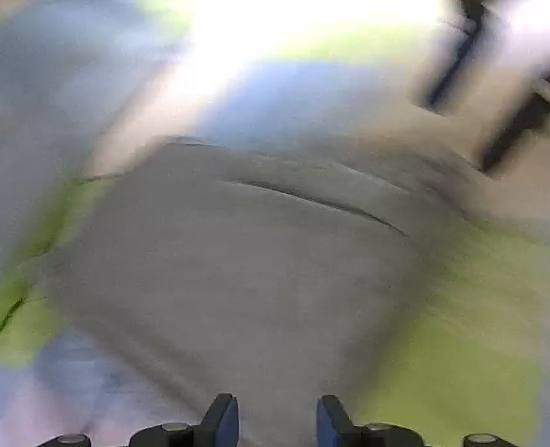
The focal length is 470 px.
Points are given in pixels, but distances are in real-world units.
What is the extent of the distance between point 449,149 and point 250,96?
0.613 feet

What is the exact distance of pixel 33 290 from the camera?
12.70 inches

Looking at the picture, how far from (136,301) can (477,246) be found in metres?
0.203

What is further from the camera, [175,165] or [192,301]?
[175,165]

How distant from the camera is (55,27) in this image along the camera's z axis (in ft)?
1.049

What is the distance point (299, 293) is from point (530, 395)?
12.8 centimetres

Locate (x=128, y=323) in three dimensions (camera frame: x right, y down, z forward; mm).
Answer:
(-90, 59, 277)

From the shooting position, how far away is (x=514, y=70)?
333 mm

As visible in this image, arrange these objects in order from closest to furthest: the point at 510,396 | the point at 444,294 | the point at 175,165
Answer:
the point at 510,396
the point at 444,294
the point at 175,165

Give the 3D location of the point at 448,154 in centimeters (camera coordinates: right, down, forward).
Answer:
(10.9, -4.6, 28.4)

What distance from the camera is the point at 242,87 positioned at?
0.421m

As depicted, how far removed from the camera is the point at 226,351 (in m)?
0.239

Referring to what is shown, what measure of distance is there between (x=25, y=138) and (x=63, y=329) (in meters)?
0.140

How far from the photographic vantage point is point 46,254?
1.092 feet

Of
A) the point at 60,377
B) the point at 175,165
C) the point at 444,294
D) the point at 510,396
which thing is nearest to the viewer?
the point at 510,396

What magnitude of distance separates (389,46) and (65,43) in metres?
0.274

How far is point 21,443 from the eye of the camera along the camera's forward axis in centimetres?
24.4

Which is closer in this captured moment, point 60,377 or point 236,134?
point 60,377

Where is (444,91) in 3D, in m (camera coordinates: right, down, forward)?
(0.081, -0.066, 0.214)

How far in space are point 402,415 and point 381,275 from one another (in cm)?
7.4

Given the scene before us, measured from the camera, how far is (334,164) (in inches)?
12.22

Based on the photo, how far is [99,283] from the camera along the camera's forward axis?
0.307 metres

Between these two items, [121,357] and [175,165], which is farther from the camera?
[175,165]
